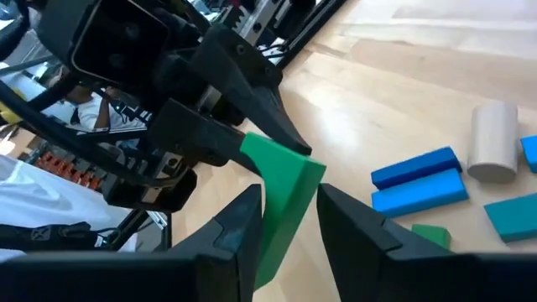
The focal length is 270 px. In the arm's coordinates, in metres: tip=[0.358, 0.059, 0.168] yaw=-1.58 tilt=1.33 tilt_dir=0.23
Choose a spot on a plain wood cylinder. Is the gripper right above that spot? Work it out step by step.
Plain wood cylinder: at (492, 153)
Spot straight below the gripper: (293, 197)
Error right in the image ≈ 0.080 m
Error up in the image ≈ 0.083 m
Image right, in the arm's axes = (cos(yaw), sin(yaw)) = (cos(-1.58), sin(-1.58)) = (-0.009, -1.000)
Image up, in the arm's axes = (-sin(yaw), cos(yaw)) = (1.000, -0.009)
Move = error right × image right + error up × image up = 0.080 × (-0.009, -1.000) + 0.083 × (1.000, -0.009) = (0.082, -0.081) m
Goal = tip + move = (0.358, 0.059) + (0.082, -0.081) = (0.440, -0.022) m
Length of the move = √(0.082² + (-0.081)²) = 0.115 m
Lined up (within 0.02 m)? 0.115 ≥ 0.02, so no
